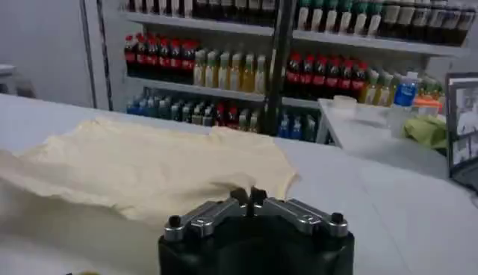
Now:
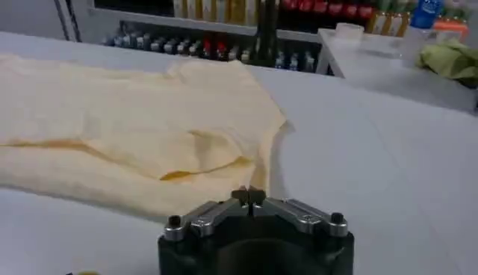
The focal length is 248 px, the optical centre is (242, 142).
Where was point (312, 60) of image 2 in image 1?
[313, 123]
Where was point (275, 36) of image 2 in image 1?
[280, 102]
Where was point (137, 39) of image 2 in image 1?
[160, 102]
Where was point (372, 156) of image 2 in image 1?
[366, 216]
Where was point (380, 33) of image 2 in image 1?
[372, 103]
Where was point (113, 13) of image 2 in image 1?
[142, 81]
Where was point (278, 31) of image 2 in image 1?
[283, 98]
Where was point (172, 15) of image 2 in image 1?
[192, 84]
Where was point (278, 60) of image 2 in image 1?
[283, 122]
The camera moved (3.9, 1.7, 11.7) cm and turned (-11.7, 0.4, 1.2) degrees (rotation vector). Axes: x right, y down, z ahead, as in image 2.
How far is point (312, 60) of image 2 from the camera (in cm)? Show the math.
In image 1: (313, 123)
Lens distortion: small
Corrected for the turn = (313, 123) rotated by (11.7, -0.4, -1.2) degrees = (313, 69)
Disparity in y = 69 - 60 = 9 px, too small to triangulate
Depth by eye ≈ 129.8 cm
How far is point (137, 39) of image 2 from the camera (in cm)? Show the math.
In image 1: (160, 102)
Lens distortion: small
Corrected for the turn = (160, 102) rotated by (11.7, -0.4, -1.2) degrees = (152, 49)
Disparity in x = 152 - 137 = 15 px
Pixels from centre = 152 - 242 = -90 px
Depth = (focal length · move right - pixels from centre · move ahead) / disparity = (248 · 3.9 - (-90) · 11.7) / 15 = (967.2 - (-1053)) / 15 = 2020.2 / 15 = 134.7 cm
